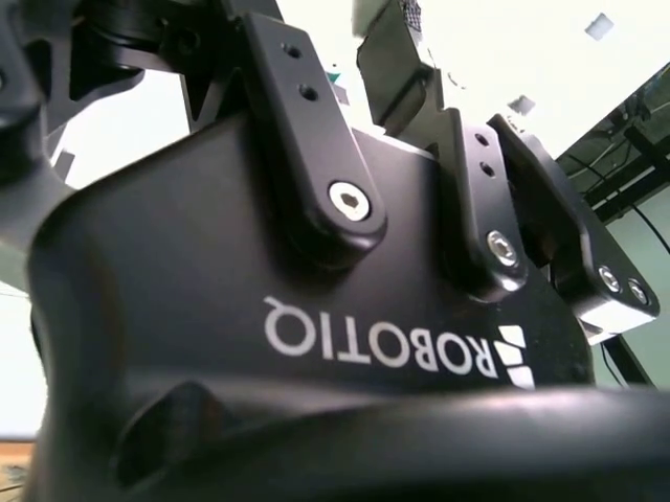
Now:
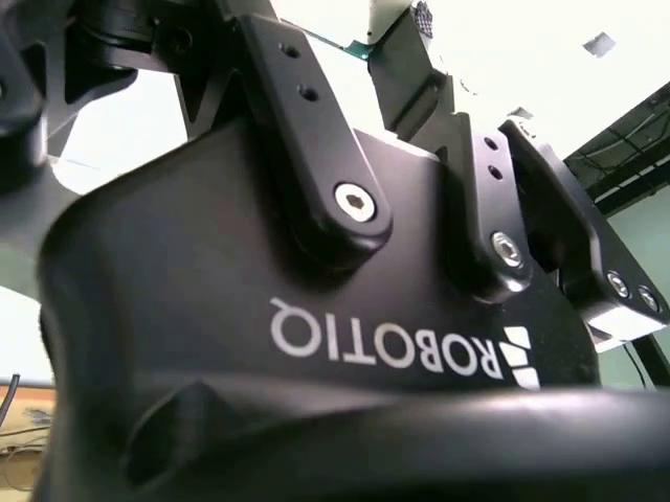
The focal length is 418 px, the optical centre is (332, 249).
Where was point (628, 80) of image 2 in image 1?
[549, 135]
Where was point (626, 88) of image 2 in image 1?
[548, 141]
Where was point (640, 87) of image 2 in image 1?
[560, 140]
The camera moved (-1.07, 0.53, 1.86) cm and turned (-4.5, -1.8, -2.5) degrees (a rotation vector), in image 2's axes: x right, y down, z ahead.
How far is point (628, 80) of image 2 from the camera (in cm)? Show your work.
Same point in image 1: (549, 135)
Lens distortion: small
Corrected for the turn = (549, 135) rotated by (4.5, 1.8, 2.5) degrees = (577, 107)
Shift in x = 577 - 628 = -51 px
Pixels from centre = 577 - 332 = 245 px
Depth = (focal length · move right - pixels from centre · move ahead) / shift = (418 · (-1.07) - 245 · 1.86) / (-51) = (-447.26 - 455.7) / (-51) = -902.96 / (-51) = 17.7 cm
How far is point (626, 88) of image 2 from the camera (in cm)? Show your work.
Same point in image 1: (548, 141)
Lens distortion: small
Corrected for the turn = (548, 141) rotated by (4.5, 1.8, 2.5) degrees = (576, 113)
Shift in x = 576 - 626 = -50 px
Pixels from centre = 576 - 332 = 244 px
Depth = (focal length · move right - pixels from centre · move ahead) / shift = (418 · (-1.07) - 244 · 1.86) / (-50) = (-447.26 - 453.84) / (-50) = -901.1 / (-50) = 18.0 cm
